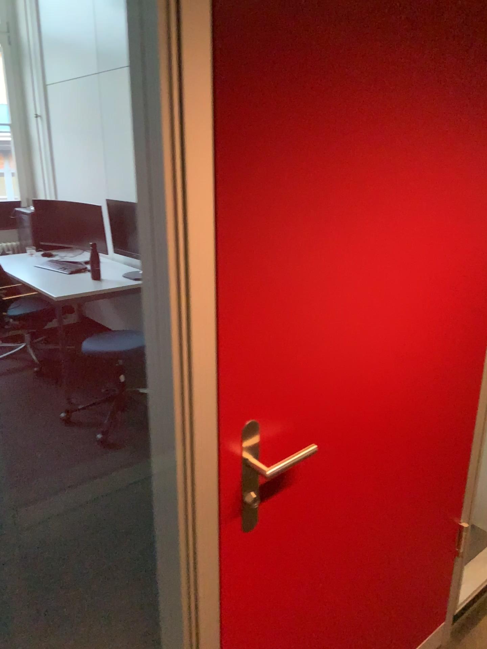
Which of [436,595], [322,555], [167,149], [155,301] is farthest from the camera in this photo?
[436,595]

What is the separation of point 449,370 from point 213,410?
80 cm

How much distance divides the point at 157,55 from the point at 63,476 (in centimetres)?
246

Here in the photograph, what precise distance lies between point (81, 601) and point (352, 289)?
165 centimetres

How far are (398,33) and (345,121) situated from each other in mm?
205

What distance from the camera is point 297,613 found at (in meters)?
1.23

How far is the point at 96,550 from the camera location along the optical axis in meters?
2.24

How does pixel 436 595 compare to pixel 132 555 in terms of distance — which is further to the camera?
pixel 132 555

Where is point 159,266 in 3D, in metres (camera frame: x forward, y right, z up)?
(0.80, -0.12, 0.08)

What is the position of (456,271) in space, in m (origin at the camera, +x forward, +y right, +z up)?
(1.33, 0.53, 0.11)

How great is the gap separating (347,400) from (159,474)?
1.47 ft

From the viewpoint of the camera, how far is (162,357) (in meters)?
0.84

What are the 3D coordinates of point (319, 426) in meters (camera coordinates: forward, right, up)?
(1.12, 0.16, -0.23)

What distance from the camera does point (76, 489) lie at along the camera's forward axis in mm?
2633

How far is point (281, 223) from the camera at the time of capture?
0.91 m

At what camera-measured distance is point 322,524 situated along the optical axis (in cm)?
121

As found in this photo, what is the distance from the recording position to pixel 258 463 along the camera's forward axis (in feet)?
3.31

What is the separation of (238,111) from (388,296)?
0.55 meters

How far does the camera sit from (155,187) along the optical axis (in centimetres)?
78

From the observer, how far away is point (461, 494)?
1717 mm

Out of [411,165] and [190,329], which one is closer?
[190,329]

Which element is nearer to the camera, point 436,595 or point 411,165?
point 411,165

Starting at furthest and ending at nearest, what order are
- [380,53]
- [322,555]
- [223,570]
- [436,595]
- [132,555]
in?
[132,555], [436,595], [322,555], [223,570], [380,53]
